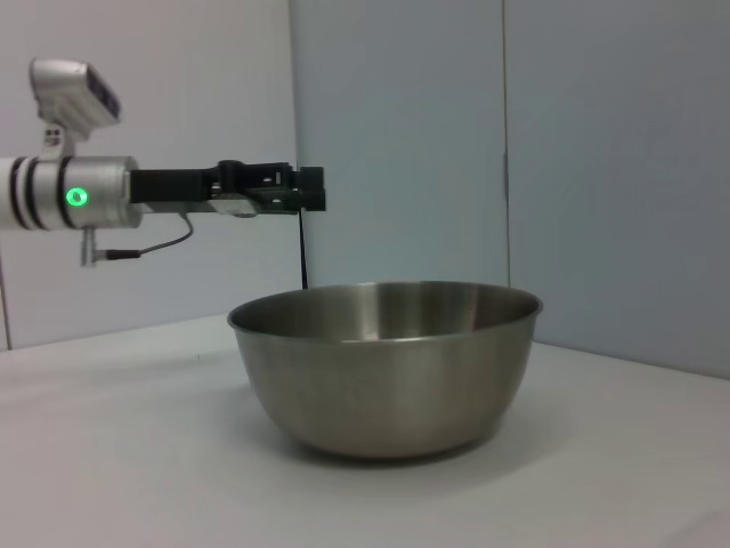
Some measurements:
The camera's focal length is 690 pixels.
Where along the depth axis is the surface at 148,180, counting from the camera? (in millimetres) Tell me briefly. Estimated at 530 millimetres.
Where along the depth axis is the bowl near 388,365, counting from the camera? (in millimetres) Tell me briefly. Estimated at 391 millimetres.
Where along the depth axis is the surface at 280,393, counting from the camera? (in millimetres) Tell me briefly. Estimated at 425 millimetres.
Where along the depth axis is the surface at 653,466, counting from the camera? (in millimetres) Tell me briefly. Estimated at 424 millimetres.
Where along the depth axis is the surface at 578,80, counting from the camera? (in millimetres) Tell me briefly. Estimated at 638 millimetres.
